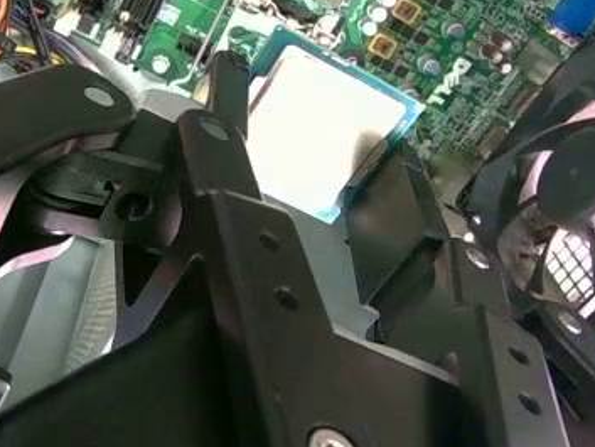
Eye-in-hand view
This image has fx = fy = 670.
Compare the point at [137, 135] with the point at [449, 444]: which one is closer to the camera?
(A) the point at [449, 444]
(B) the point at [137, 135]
A

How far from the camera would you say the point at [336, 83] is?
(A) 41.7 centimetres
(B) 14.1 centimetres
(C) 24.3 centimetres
B

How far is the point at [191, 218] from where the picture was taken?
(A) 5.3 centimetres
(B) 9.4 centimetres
B

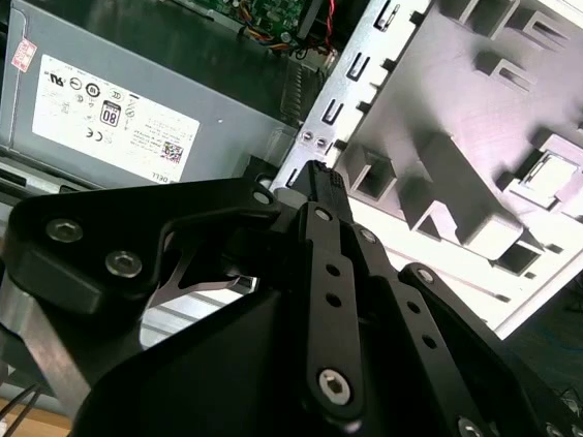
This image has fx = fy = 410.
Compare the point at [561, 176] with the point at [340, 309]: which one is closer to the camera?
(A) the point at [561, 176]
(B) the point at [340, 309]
B

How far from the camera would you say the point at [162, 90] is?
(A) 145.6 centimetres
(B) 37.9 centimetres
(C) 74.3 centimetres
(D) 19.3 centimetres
D

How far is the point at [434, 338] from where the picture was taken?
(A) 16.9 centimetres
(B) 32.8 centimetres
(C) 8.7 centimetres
C

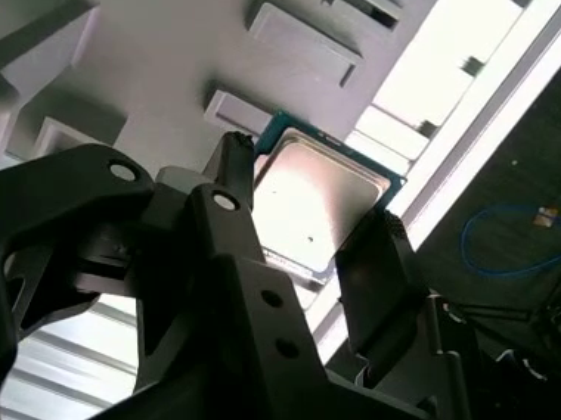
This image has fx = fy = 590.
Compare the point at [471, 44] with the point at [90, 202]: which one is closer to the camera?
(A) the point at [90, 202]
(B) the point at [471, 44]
A

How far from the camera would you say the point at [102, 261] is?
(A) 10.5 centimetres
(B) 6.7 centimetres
A

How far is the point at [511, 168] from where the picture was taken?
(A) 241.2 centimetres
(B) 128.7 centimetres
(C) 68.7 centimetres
B

